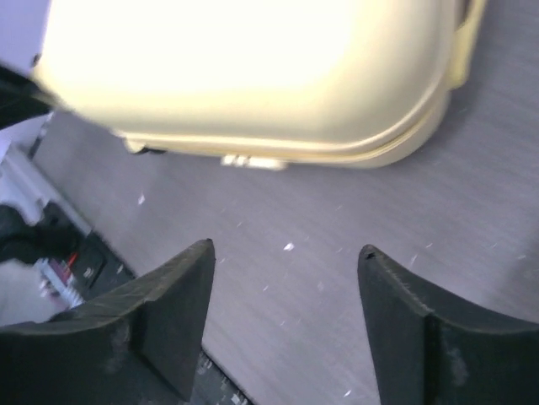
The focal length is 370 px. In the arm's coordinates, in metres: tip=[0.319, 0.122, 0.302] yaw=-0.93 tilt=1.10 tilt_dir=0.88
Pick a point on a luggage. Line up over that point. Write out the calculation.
Luggage: pixel (265, 83)
Spot straight below the gripper: (394, 263)
Offset right in the picture ≈ -0.048 m
Offset up in the picture ≈ 0.119 m
Picture right, in the arm's axes = (cos(yaw), sin(yaw)) = (cos(-0.93), sin(-0.93)) = (0.598, -0.802)
Picture up, in the arm's axes = (-sin(yaw), cos(yaw)) = (0.802, 0.598)
Move = offset right × picture right + offset up × picture up = -0.048 × (0.598, -0.802) + 0.119 × (0.802, 0.598) = (0.067, 0.110) m
Goal = tip + move = (0.319, 0.122) + (0.067, 0.110) = (0.386, 0.232) m
Distance to move = √(0.067² + 0.110²) = 0.129 m
Lined up before the move (within 0.02 m)? 0.129 ≥ 0.02, so no
